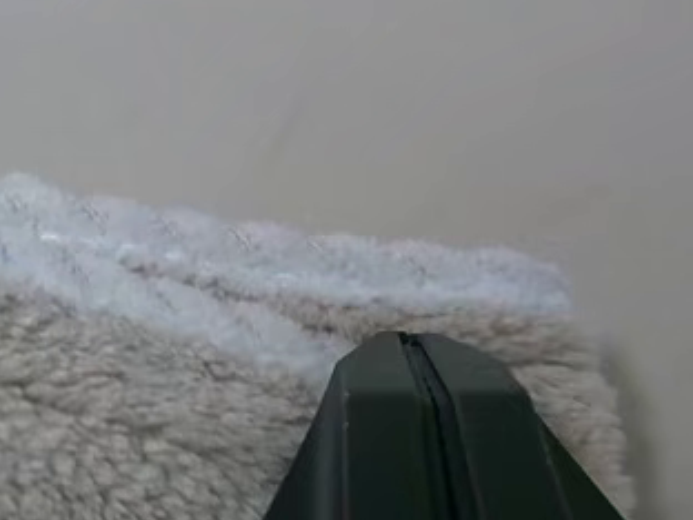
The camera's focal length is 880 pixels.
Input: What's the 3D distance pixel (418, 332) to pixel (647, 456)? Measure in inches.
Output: 1
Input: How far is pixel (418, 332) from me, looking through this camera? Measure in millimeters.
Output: 91
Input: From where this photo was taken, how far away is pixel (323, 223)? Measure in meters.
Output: 0.11
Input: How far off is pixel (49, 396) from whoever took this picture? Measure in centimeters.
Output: 9
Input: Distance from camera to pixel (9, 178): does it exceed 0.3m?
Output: no
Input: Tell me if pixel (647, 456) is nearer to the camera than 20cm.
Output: yes
